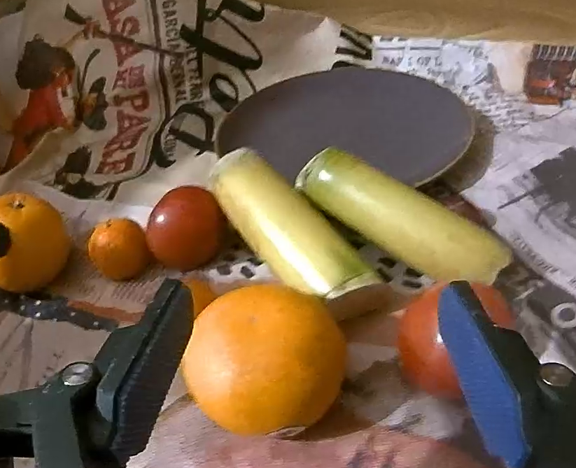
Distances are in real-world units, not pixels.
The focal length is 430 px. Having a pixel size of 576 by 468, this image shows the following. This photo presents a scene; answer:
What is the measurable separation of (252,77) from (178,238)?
0.777 ft

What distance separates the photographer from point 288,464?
150mm

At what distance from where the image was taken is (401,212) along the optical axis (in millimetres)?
197

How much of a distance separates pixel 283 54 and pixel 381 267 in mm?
269

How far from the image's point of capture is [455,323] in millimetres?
103

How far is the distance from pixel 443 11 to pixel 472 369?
39.7 centimetres

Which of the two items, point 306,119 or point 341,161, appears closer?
point 341,161

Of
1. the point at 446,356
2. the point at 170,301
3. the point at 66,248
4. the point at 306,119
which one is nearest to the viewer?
the point at 170,301

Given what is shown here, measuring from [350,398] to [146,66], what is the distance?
1.148ft

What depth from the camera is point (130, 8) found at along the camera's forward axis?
0.349m

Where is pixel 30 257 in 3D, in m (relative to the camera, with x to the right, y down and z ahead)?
(-0.151, 0.018, 0.222)

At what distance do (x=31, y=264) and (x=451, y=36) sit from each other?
0.422 metres

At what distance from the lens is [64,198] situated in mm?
324

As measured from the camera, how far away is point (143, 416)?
7.9 cm

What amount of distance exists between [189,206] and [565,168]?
251 millimetres

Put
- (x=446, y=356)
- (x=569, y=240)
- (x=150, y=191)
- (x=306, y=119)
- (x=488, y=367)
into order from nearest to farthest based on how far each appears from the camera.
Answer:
(x=488, y=367), (x=446, y=356), (x=569, y=240), (x=150, y=191), (x=306, y=119)

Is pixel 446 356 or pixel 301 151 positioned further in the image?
pixel 301 151

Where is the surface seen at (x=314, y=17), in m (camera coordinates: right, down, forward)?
(0.024, -0.211, 0.386)

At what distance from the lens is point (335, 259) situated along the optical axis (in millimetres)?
192

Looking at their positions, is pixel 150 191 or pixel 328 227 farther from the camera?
pixel 150 191

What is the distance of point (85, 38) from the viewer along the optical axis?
378 millimetres

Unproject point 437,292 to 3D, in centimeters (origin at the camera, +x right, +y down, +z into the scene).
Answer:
(5.7, 2.3, 15.8)

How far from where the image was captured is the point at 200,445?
0.161m
